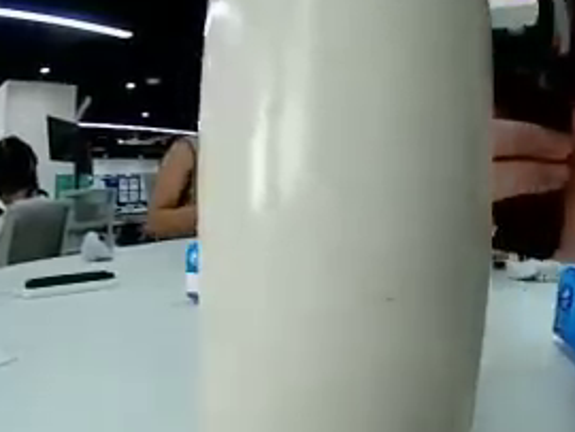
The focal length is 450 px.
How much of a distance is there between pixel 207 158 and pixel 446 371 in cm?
6.1

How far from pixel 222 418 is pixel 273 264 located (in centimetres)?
3.3

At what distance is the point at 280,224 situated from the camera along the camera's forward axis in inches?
3.00

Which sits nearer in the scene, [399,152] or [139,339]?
[399,152]

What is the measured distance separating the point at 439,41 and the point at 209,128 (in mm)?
46

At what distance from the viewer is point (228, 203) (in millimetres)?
82

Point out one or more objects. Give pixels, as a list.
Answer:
- water cup [341, 192]

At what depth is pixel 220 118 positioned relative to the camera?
0.085 metres

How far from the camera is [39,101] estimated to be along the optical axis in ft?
18.070

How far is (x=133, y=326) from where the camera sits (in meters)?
0.356

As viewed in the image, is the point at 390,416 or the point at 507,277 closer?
the point at 390,416

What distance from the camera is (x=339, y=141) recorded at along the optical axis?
7.4cm

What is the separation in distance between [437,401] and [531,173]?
0.125m

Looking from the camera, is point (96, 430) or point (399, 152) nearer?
point (399, 152)

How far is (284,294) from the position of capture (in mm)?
75

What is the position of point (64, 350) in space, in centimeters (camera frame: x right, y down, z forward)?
(-16.7, 9.0, 29.4)

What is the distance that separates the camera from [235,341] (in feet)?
0.265

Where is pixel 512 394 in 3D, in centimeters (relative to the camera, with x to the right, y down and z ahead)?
(11.4, 9.0, 19.6)
